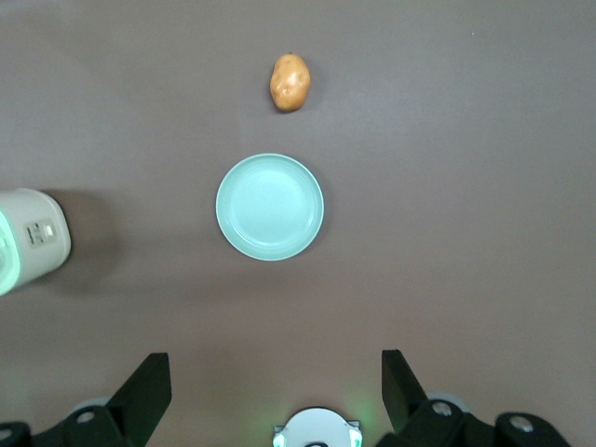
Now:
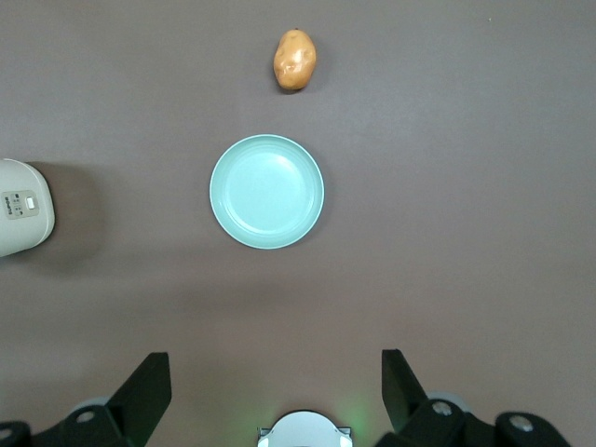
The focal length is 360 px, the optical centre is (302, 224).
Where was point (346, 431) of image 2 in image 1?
[355, 424]
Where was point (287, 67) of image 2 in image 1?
[283, 91]
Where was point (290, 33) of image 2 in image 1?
[284, 57]
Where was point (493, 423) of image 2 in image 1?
on the gripper
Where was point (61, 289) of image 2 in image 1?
[81, 306]
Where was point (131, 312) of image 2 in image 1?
[148, 325]
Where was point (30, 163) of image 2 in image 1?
[44, 191]
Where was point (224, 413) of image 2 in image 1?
[241, 414]
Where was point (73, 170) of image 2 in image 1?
[85, 195]
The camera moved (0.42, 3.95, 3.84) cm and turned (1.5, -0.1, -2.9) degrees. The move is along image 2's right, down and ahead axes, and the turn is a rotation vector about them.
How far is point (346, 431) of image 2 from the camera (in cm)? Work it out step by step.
In image 1: (355, 424)
Lens distortion: small
Corrected for the turn = (355, 424) rotated by (-1.5, 0.1, 2.9) degrees = (346, 439)
Parallax in y = 439 - 431 = 8 px, too small to triangulate
Depth by eye ≈ 70.3 cm
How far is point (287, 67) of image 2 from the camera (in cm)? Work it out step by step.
In image 1: (283, 91)
Lens distortion: small
Corrected for the turn = (283, 91) rotated by (-1.5, 0.1, 2.9) degrees = (290, 101)
Parallax in y = 101 - 67 = 34 px
Pixels from centre = 101 - 224 = -123 px
Depth = (focal length * move down - pixels from centre * move ahead) / parallax = (360 * 3.95 - (-123) * 3.84) / 34 = (1422 - (-472.32)) / 34 = 1894.32 / 34 = 55.7 cm
